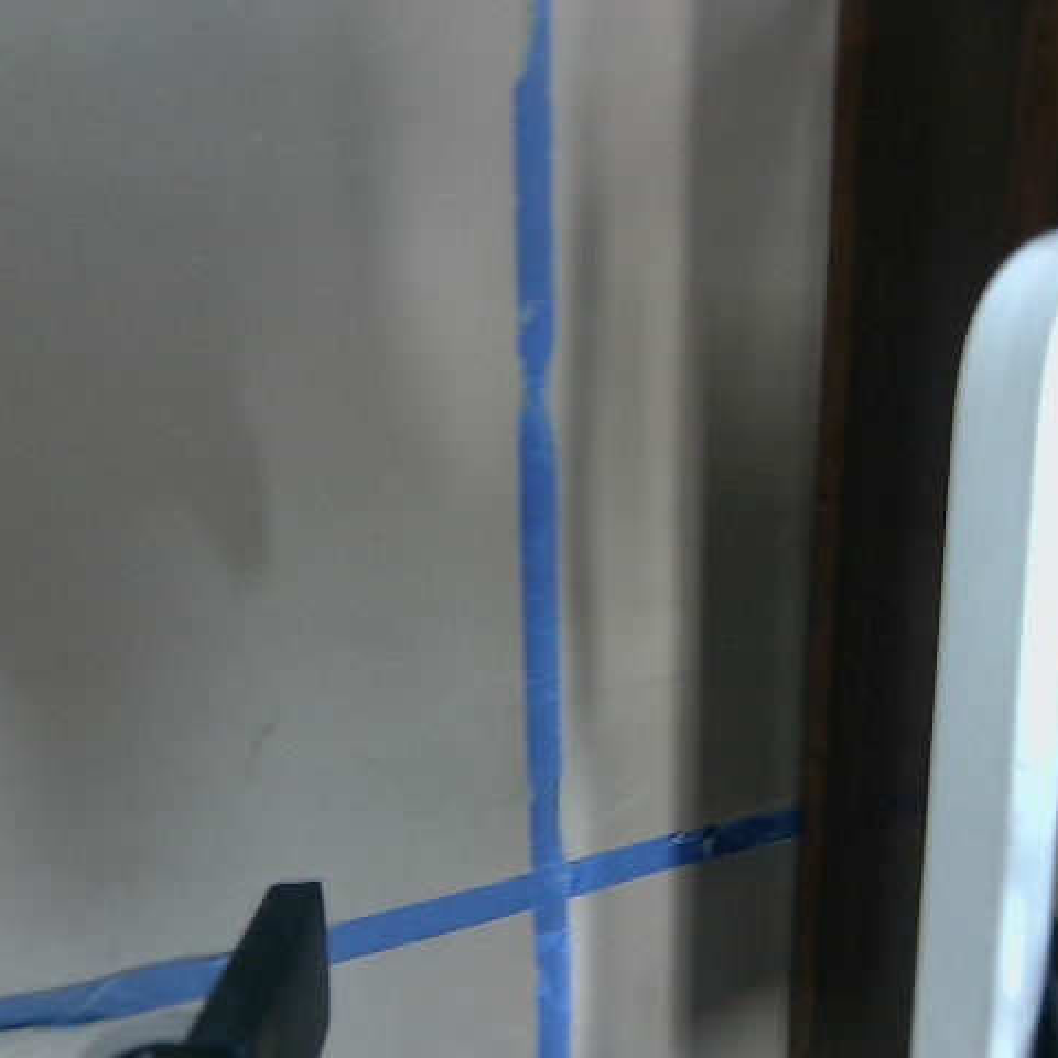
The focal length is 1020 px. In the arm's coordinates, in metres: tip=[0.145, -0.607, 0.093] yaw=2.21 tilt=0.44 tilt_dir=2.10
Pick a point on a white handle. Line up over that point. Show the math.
White handle: pixel (1032, 616)
Spot straight below the gripper: (424, 709)
Offset right in the picture ≈ 0.041 m
Offset up in the picture ≈ 0.049 m
Picture right, in the arm's axes = (cos(yaw), sin(yaw)) = (cos(2.21), sin(2.21)) = (-0.597, 0.803)
Picture up, in the arm's axes = (-sin(yaw), cos(yaw)) = (-0.803, -0.597)
Move = offset right × picture right + offset up × picture up = 0.041 × (-0.597, 0.803) + 0.049 × (-0.803, -0.597) = (-0.064, 0.004) m
Goal = tip + move = (0.145, -0.607) + (-0.064, 0.004) = (0.081, -0.603) m
Distance to move = √((-0.064)² + 0.004²) = 0.064 m
Lined up before the move (within 0.02 m)? 0.064 ≥ 0.02, so no
